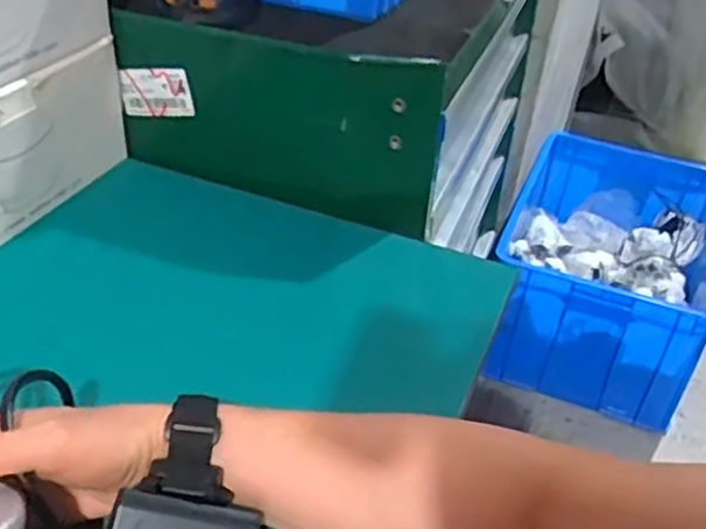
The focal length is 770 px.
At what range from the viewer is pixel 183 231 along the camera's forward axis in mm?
662

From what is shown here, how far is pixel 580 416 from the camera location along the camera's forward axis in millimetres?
1546

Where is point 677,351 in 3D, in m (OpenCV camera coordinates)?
(0.587, 0.157, 1.387)

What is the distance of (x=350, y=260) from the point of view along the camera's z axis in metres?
0.64

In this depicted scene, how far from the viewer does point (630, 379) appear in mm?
1466

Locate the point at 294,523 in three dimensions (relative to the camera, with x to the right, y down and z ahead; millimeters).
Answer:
(-31, 135, 403)

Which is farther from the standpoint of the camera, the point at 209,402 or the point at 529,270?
the point at 529,270

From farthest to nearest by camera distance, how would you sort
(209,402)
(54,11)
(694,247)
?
(694,247)
(54,11)
(209,402)

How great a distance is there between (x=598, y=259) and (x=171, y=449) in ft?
4.30

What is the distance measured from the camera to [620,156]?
5.704ft

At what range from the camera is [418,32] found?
2.390ft

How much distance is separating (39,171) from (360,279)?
11.16 inches

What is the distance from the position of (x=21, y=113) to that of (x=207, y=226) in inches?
6.74

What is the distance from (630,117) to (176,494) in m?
2.25

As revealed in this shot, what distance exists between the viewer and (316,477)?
15.60 inches

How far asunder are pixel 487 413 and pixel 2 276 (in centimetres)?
112.5

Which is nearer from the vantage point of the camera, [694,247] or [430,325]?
[430,325]

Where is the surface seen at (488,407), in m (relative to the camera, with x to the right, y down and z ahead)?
(0.275, 0.289, 1.559)

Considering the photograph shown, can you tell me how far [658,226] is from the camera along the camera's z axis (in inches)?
69.69

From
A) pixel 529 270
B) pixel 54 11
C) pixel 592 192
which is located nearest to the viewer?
pixel 54 11

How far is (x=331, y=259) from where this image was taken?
656 mm

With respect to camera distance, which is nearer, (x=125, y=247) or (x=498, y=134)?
(x=125, y=247)

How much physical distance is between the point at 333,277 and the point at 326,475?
258mm
